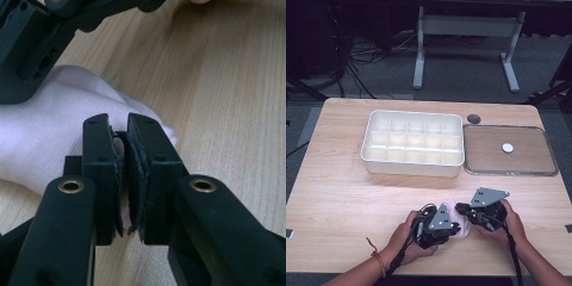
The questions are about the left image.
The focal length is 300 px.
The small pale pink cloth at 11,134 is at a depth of 97 mm.
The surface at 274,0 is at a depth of 199 mm.
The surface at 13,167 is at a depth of 95 mm.
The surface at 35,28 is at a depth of 90 mm.
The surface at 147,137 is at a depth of 86 mm.
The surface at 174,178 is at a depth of 75 mm.
